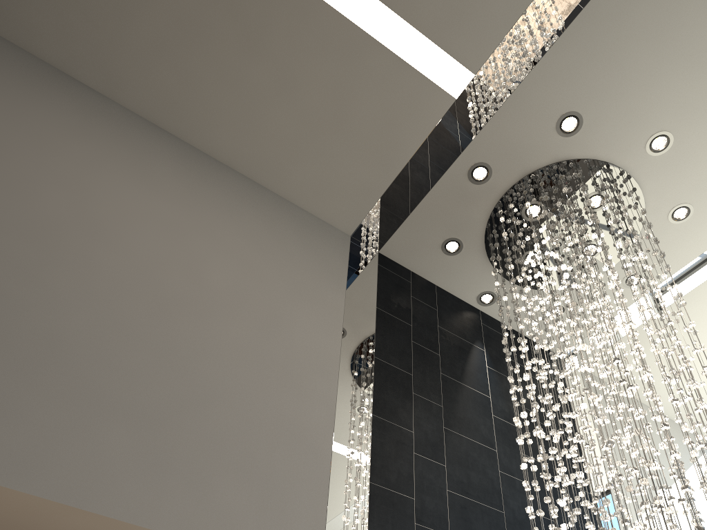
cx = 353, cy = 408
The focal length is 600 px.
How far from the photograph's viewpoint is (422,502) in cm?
406

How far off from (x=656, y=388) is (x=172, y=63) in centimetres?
570

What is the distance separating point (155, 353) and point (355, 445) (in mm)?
1392

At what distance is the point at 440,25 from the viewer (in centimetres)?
392

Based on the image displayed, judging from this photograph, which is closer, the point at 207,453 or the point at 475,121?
the point at 207,453

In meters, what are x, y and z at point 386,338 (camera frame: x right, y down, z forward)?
(0.26, -0.56, 4.77)

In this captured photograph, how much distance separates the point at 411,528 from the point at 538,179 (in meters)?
2.94

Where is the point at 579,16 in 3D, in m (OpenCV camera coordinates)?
(1.46, -2.52, 3.84)

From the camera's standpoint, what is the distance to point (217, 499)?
3.21m

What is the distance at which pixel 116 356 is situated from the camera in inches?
131

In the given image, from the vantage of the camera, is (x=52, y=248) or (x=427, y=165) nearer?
(x=52, y=248)

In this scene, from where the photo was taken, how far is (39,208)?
354cm

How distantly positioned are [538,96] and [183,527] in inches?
149

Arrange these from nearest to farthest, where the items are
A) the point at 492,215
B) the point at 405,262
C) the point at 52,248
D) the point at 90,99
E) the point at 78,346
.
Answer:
the point at 78,346 < the point at 52,248 < the point at 90,99 < the point at 492,215 < the point at 405,262

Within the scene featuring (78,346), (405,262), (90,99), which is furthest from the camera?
(405,262)

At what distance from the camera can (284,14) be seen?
12.8 feet

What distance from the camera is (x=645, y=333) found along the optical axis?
19.6 ft

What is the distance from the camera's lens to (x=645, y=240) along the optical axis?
16.8 ft

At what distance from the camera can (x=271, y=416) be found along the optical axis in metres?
3.71

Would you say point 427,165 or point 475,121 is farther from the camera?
point 427,165

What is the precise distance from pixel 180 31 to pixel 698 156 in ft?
12.7

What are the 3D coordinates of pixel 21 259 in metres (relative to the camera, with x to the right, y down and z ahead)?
(-1.84, -0.82, 3.30)

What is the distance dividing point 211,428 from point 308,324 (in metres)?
1.28
